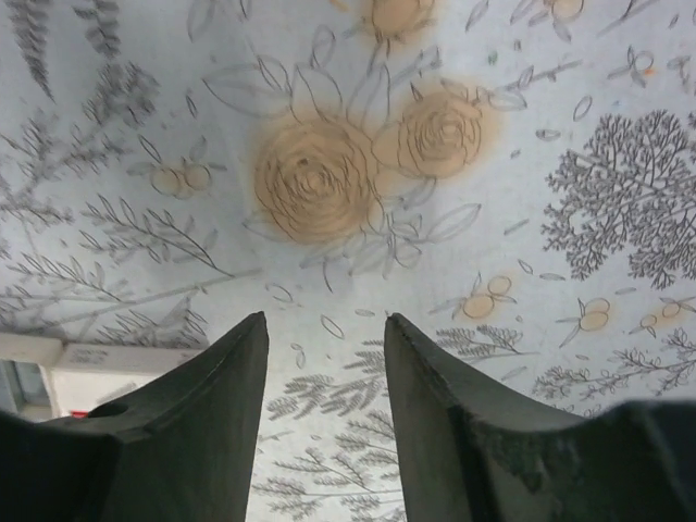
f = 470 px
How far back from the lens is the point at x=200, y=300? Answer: Close to 16.9 centimeters.
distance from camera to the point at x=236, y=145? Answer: Looks like 14.5 centimeters.
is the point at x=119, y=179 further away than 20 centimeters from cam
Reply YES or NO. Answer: NO
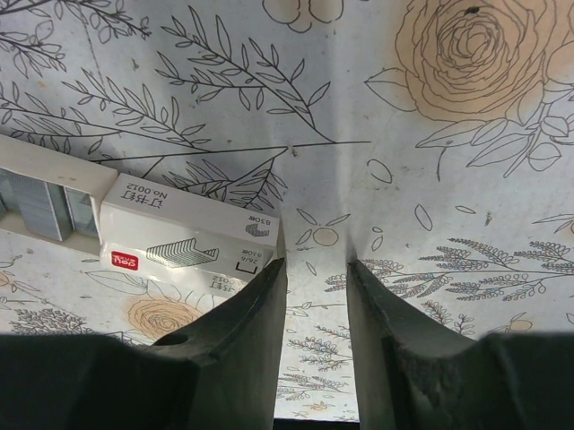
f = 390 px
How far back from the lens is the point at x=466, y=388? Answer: Close to 3.6 centimeters.
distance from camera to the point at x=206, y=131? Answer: Looks like 11.8 centimeters.
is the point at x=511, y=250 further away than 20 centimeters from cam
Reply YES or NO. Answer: NO
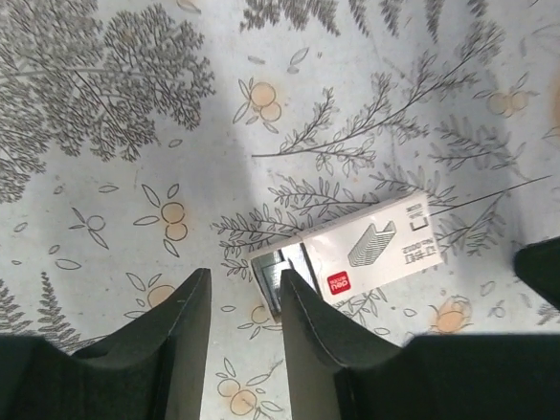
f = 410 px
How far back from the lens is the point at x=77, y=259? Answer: Close to 16.4 centimeters.
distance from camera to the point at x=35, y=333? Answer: Looks like 16.4 centimeters.
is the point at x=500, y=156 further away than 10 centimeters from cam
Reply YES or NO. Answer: YES
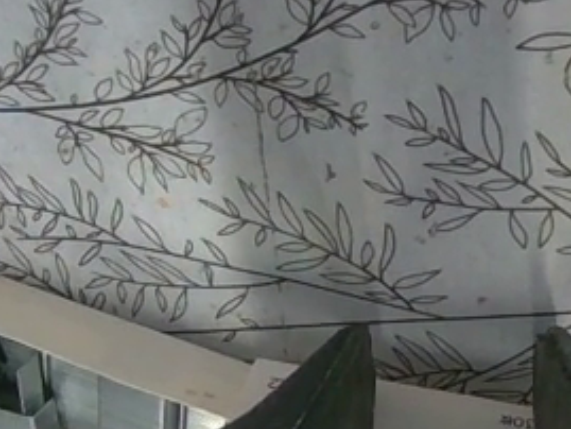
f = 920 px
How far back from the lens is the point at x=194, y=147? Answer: Close to 14.9 centimeters.
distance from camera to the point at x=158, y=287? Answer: Looks like 16.6 centimeters.
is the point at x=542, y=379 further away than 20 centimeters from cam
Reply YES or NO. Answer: NO
